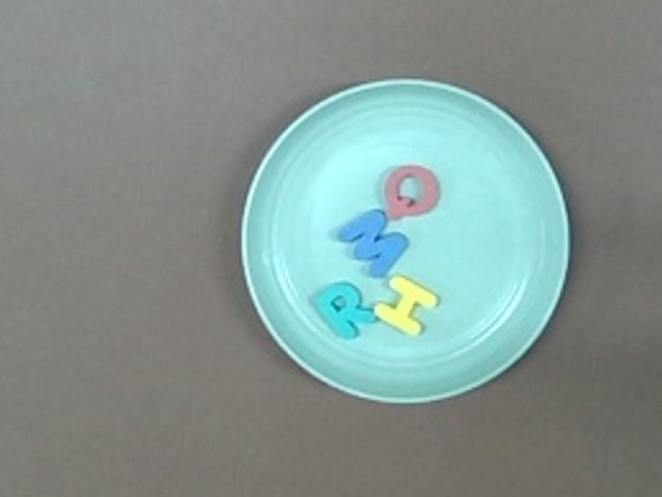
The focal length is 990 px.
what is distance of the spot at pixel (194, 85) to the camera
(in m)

Depth: 0.622 meters.

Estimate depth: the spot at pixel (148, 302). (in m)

I'd say 0.644 meters.

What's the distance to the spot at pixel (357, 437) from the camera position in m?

I'd say 0.651 meters.

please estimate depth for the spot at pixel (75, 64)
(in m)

Around 0.623 meters.

